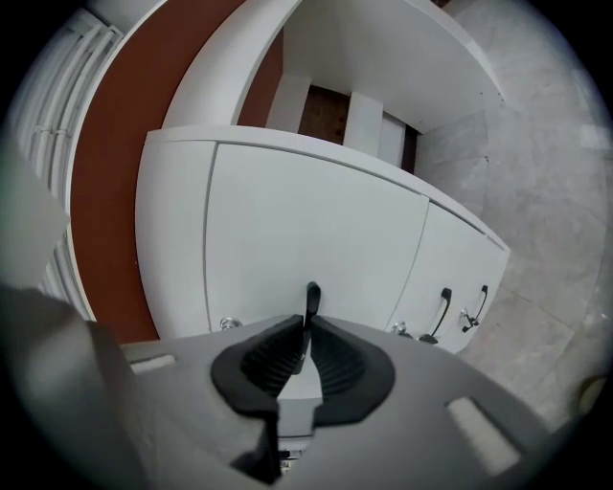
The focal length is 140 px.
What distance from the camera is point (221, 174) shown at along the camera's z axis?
98 mm

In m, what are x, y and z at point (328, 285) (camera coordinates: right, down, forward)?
(0.018, 0.036, 0.122)

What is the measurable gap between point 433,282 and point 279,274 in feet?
0.560

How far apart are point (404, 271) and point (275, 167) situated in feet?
0.474

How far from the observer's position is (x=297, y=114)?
1.621ft

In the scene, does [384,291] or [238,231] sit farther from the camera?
[384,291]

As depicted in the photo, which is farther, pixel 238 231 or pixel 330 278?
pixel 330 278

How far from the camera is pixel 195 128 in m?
0.070

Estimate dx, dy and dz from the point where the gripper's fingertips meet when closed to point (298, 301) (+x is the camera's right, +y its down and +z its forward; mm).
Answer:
(-1, -2, 15)

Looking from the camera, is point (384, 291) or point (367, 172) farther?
point (384, 291)

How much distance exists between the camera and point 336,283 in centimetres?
12.4

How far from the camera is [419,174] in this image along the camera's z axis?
59.1cm

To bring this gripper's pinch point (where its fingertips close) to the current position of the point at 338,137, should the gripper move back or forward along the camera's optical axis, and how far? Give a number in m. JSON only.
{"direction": "forward", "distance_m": 0.516}

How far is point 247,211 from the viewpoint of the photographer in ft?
0.342

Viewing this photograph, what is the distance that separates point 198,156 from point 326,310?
17.6 centimetres

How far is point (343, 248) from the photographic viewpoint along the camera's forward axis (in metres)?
0.119

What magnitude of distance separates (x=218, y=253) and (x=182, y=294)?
55 mm

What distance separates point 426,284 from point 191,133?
10.03 inches

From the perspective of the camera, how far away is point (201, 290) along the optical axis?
0.360 feet

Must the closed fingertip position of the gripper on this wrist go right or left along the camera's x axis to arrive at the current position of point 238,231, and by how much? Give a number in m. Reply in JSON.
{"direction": "left", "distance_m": 0.042}

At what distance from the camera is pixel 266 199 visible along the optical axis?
107 mm

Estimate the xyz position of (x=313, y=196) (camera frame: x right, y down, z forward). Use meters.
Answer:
(0.005, -0.037, 0.109)

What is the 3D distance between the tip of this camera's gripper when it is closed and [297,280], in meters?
0.025

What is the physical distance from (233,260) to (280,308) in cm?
5.8

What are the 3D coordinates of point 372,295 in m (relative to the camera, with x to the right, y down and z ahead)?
(0.061, 0.048, 0.126)
